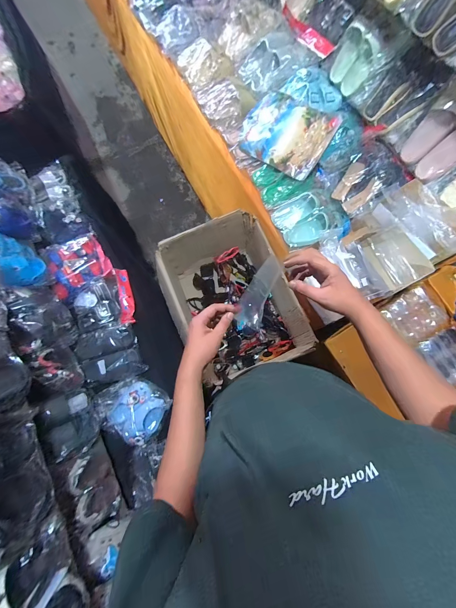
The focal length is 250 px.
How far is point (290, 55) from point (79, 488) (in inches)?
59.75

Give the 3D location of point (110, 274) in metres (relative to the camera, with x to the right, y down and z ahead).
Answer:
(-0.401, -0.099, 0.850)

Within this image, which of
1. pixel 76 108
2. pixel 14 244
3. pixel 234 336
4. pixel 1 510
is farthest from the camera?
pixel 76 108

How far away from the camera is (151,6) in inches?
45.06

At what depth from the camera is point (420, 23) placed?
2.091 feet

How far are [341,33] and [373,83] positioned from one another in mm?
247

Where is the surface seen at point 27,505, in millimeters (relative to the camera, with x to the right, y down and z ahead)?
(-316, 318, 394)

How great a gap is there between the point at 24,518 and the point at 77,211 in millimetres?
892

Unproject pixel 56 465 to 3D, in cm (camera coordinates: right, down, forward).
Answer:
(-38.3, 36.0, 55.6)

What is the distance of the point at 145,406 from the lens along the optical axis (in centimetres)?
72.1

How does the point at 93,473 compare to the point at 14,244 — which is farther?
the point at 14,244

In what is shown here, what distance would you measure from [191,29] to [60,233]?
1.067 meters

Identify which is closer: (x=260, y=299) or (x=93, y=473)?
(x=93, y=473)

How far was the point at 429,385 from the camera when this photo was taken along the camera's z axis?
39.2 cm

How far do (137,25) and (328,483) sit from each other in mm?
1839

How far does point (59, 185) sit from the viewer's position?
0.962m

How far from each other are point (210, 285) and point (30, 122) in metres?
1.068

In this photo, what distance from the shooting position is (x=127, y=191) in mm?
1771

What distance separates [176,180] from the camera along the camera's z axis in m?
1.803

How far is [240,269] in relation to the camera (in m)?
1.083

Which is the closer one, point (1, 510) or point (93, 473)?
point (1, 510)

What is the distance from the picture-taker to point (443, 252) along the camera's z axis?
72.7 cm

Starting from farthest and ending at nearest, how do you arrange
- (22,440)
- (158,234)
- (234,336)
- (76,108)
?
(76,108), (158,234), (234,336), (22,440)
